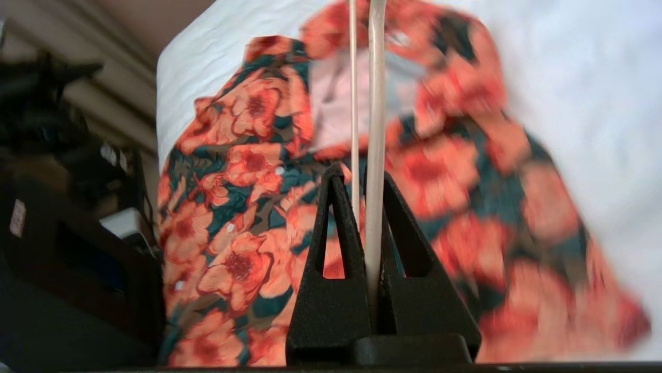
Check whether the shirt near column 233, row 207 lies at a greater depth than pixel column 225, row 81. Answer yes or no.
Answer: No.
Check whether pixel column 63, row 128 lies at a greater depth than pixel column 50, row 293. Answer yes or no.
Answer: Yes.
Check whether pixel column 76, row 232 lies at a greater depth than pixel column 609, row 162. Answer yes or no.
Answer: Yes.
Check whether pixel column 143, row 239 lies at a greater depth than pixel column 473, row 185. Answer yes or no.
Answer: Yes.
What is the direct line distance between pixel column 143, row 239 and pixel column 50, row 293 in meters?
Answer: 0.246 metres.
Say how far pixel column 63, row 128 is from the shirt near column 233, row 207. Give it in meters.
Answer: 0.382 metres.
